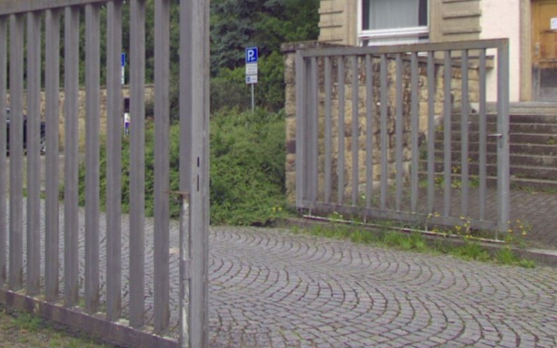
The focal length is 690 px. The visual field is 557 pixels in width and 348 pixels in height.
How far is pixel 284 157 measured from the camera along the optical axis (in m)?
11.3

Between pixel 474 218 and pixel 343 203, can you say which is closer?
pixel 474 218

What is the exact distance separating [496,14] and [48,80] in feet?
40.8

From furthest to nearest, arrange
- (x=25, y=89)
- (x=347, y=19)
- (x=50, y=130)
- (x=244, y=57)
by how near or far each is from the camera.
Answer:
(x=244, y=57) > (x=347, y=19) > (x=25, y=89) > (x=50, y=130)

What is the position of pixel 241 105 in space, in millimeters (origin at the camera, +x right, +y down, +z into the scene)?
(-1148, -1989, 20827)

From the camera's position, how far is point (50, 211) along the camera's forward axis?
431 inches

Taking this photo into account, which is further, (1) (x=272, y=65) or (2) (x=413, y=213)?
(1) (x=272, y=65)

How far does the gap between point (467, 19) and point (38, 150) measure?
12.5 metres

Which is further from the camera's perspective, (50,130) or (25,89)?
(25,89)

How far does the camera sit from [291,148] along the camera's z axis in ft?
38.7

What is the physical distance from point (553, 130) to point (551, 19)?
317 cm

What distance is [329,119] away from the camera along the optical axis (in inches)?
392

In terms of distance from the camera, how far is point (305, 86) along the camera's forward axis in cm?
2122

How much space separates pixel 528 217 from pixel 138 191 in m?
5.51

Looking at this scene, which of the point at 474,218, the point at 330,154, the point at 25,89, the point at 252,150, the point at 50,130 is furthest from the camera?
the point at 252,150

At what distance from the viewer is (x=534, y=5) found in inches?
578

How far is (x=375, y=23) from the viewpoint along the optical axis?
1703cm

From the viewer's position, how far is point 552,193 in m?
11.2

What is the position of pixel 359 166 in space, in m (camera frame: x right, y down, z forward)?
(1.00, -0.11, 9.13)

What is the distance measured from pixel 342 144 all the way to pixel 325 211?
88cm

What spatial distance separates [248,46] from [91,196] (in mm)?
13032

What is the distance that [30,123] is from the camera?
14.4ft

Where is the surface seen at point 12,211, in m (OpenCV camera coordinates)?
(-4.34, 0.61, 10.92)
